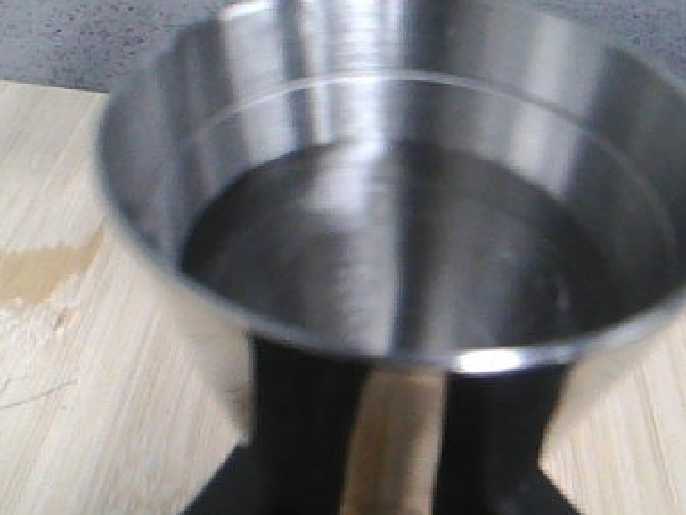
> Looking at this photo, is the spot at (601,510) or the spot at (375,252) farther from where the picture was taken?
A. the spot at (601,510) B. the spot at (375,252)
A. the spot at (601,510)
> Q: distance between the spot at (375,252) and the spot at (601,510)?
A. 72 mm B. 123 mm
B. 123 mm
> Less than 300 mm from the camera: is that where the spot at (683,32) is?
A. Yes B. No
B. No
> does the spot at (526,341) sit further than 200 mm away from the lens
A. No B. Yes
A. No
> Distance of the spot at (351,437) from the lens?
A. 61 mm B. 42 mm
A. 61 mm
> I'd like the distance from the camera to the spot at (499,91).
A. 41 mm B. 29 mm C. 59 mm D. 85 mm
D. 85 mm
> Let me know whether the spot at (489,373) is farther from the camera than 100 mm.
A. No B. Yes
A. No
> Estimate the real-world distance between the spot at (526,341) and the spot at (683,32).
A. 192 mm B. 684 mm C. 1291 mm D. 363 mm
D. 363 mm
